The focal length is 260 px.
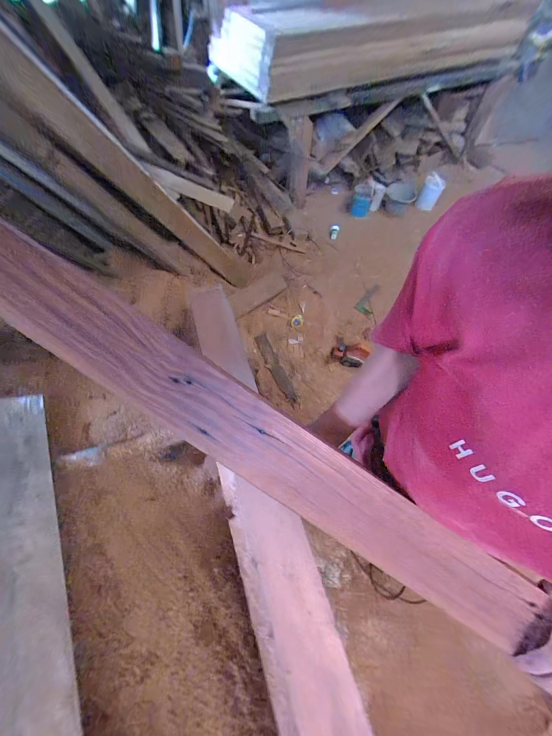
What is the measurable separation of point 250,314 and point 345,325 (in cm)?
71.0

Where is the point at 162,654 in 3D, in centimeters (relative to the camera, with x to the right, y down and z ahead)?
(-33.2, 83.5, 76.6)

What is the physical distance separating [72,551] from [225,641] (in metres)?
0.58

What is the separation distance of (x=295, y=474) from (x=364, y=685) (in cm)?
139.8

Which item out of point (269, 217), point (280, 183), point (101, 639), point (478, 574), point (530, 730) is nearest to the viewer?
point (478, 574)

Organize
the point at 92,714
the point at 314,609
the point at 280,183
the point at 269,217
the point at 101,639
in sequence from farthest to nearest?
the point at 269,217, the point at 280,183, the point at 101,639, the point at 92,714, the point at 314,609

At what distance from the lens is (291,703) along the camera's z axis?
1.729 ft

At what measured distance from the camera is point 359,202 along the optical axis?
240.4 cm

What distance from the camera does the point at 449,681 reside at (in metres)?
1.14

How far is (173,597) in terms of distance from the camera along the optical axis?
0.86 metres

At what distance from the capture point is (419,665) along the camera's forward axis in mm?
1135

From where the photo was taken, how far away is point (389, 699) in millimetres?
1090

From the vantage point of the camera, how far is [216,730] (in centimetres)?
68.7

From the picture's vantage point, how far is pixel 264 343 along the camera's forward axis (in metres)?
1.69

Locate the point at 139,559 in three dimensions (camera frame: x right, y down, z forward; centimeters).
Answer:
(-48.3, 68.0, 93.1)

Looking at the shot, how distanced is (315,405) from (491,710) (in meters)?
1.44

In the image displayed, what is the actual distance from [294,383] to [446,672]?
1463 millimetres

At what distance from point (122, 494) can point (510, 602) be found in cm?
114.4

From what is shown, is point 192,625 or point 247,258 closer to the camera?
point 192,625

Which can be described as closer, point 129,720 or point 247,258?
point 129,720

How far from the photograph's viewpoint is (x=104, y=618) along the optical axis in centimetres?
82.0

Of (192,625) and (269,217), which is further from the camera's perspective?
(269,217)

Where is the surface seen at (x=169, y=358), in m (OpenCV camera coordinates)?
(-0.155, -0.013, 0.380)
